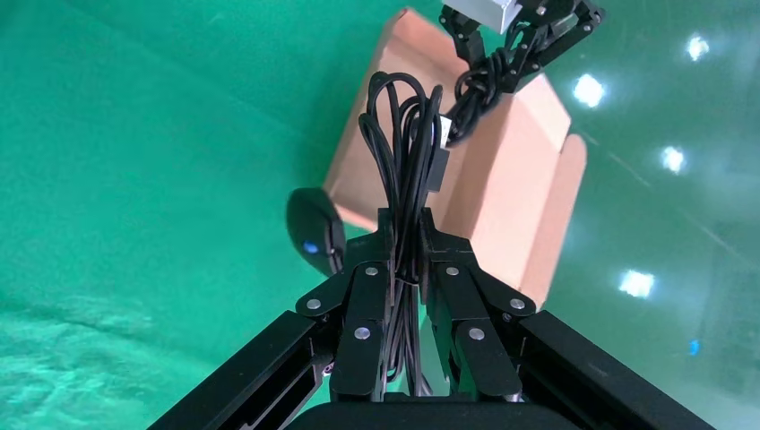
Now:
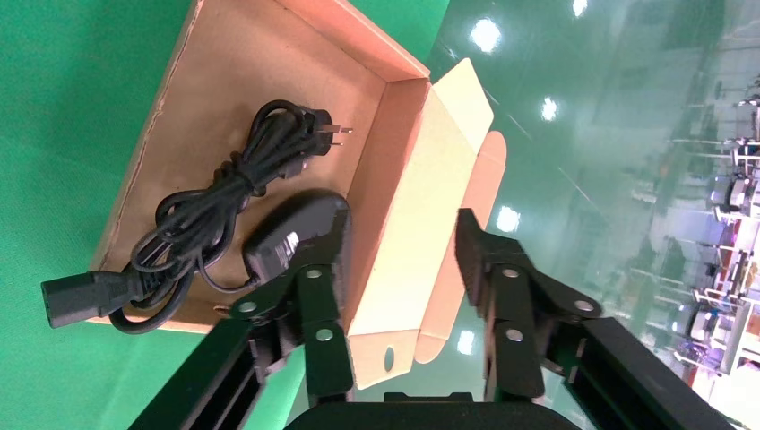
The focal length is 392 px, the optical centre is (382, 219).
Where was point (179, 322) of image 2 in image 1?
[366, 218]
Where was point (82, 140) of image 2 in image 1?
[324, 115]
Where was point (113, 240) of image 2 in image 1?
[333, 171]
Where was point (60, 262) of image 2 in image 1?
[310, 180]
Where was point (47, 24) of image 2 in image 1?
[315, 59]
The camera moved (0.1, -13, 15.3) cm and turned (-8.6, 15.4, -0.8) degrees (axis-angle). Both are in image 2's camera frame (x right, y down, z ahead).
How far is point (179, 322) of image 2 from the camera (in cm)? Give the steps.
In image 1: (366, 218)
Lens distortion: small
Corrected for the turn = (366, 218) rotated by (8.6, -15.4, 0.8) degrees = (256, 156)
Disparity in y = 156 - 322 = -166 px
Pixels from centre = 156 - 219 = -63 px
Depth = (focal length · move down - pixels from centre · move ahead) / disparity = (392 · (-13) - (-63) · 15.3) / (-166) = (-5096 - (-963.9)) / (-166) = -4132.1 / (-166) = 24.9 cm
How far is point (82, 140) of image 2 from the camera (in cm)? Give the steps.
In image 1: (324, 115)
Lens distortion: small
Corrected for the turn = (324, 115) rotated by (8.6, -15.4, 0.8) degrees = (204, 35)
Disparity in x = 204 - 82 = 122 px
Pixels from centre = 204 - 382 = -178 px
Depth = (focal length · move right - pixels from centre · move ahead) / disparity = (392 · 0.1 - (-178) · 15.3) / 122 = (39.2 - (-2723.4)) / 122 = 2762.6 / 122 = 22.6 cm
